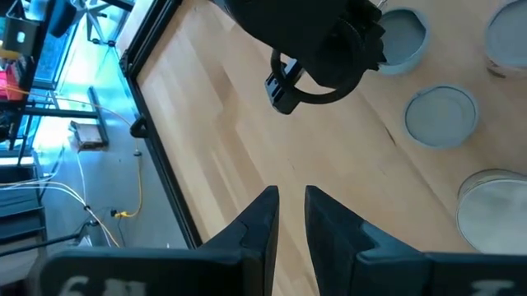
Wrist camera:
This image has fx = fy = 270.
Would a 1.6 inches advance of the TCP along its approach vector fall short of the large can at (492,190)? True or false?
true
is the large can at (492,190) left of the jaws
True or false?
false
